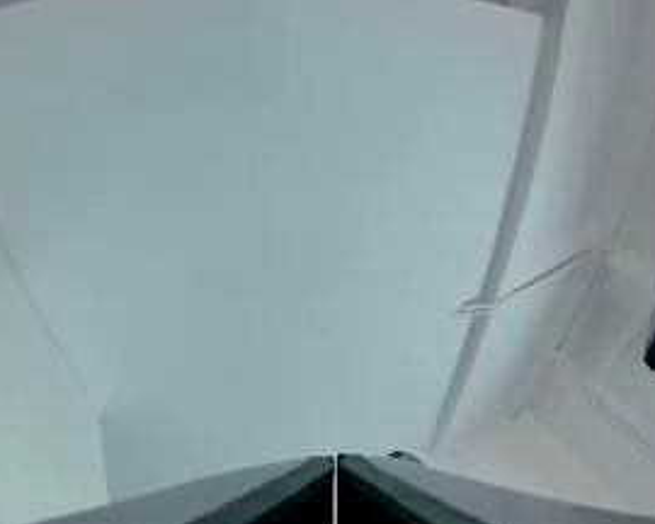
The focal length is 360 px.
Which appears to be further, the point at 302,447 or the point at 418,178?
the point at 302,447

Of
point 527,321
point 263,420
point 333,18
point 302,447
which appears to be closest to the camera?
point 333,18

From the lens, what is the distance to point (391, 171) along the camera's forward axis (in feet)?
3.033

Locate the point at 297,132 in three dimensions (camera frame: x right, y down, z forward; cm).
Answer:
(-6.5, -27.4, 75.0)

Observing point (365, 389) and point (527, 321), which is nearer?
point (365, 389)

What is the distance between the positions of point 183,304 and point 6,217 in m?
0.408

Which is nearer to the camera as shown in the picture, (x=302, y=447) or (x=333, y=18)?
(x=333, y=18)

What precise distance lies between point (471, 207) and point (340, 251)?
0.509 meters

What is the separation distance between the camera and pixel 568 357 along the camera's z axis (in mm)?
2239

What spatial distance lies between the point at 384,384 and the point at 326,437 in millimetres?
332

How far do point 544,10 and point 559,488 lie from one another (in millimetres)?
2879

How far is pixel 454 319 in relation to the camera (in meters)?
1.470

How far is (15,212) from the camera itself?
548 mm

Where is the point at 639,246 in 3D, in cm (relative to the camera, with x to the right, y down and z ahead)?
(184.0, -10.3, 176.4)

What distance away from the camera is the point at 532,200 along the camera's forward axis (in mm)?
1239

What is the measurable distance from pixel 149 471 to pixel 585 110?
2.006 m

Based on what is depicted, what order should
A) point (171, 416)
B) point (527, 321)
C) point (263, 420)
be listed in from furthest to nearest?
point (527, 321)
point (263, 420)
point (171, 416)

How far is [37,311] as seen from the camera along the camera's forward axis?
0.645 meters

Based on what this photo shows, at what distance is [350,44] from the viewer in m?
0.706

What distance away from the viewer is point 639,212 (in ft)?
5.645

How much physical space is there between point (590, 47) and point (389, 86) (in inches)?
34.34

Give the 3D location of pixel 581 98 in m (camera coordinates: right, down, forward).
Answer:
(0.917, -0.605, 1.108)

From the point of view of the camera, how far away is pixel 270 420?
1190 mm
